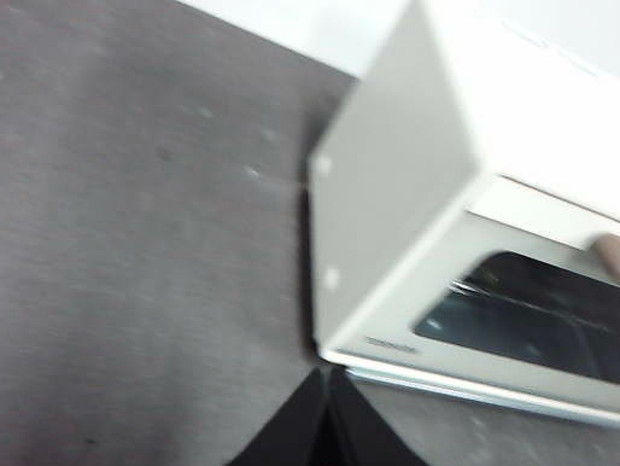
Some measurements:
Input: Work out how far the oven at (475, 238) is from point (187, 210).
Output: roughly 244 millimetres
Input: Work out how far point (240, 407) is from point (34, 165).
Output: roughly 230 millimetres
Input: Work out how far point (264, 199) is from point (343, 378).
Output: roughly 390 millimetres
Input: Work out how far point (491, 448) is from point (298, 290).
Output: roughly 188 millimetres
Input: At what distance from the camera does point (240, 407) appear?
Output: roughly 342 millimetres
